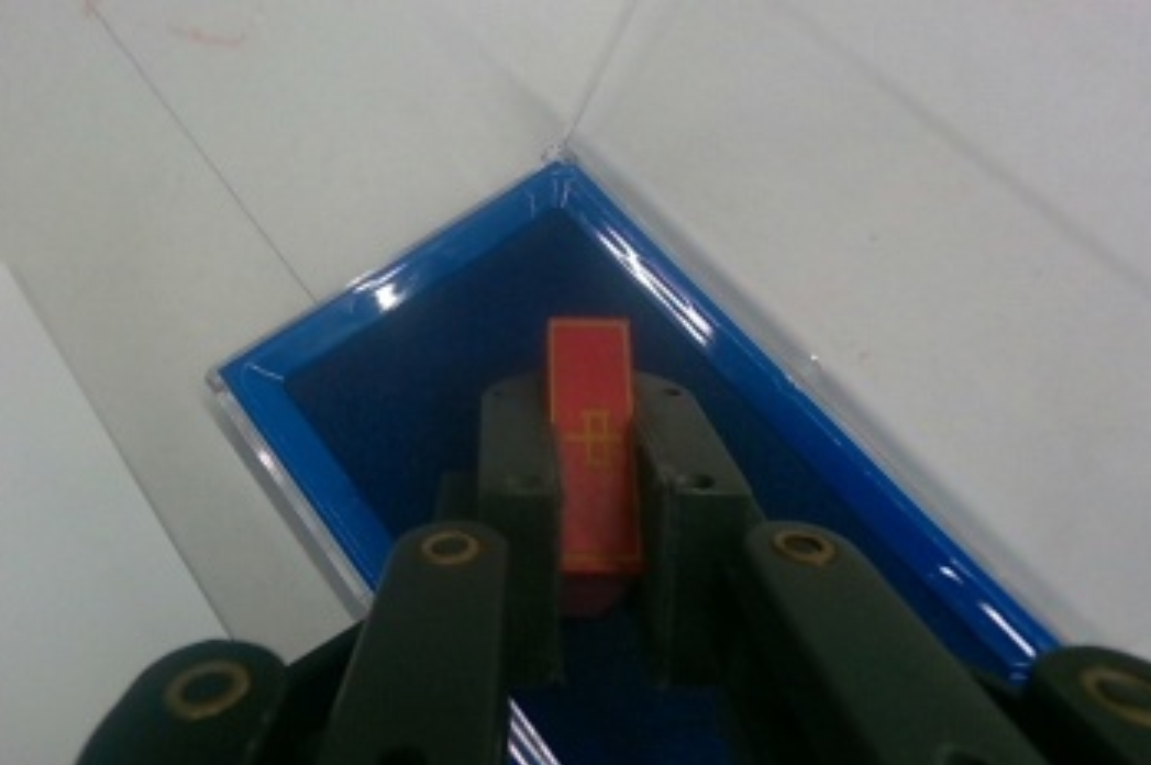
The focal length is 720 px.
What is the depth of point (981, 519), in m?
0.142
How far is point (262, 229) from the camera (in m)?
0.160
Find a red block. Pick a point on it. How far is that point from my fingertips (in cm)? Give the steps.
Where the fingertips would meet: at (573, 436), depth ≈ 11.2 cm
Red block: at (588, 341), depth ≈ 9.6 cm
Ahead = object depth − fingertip depth = 9.6 − 11.2 = -1.6 cm
Right of the fingertips ≈ 0.1 cm
Down from the fingertips ≈ -1.4 cm
Distance = √(ahead² + right² + down²) = √((-1.6)² + 0.1² + (-1.4)²) = 2.1 cm
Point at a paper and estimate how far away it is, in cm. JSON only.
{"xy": [11, 591], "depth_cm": 12.7}
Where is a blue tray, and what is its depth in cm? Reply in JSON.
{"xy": [351, 394], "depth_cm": 12.9}
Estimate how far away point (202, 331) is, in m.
0.149
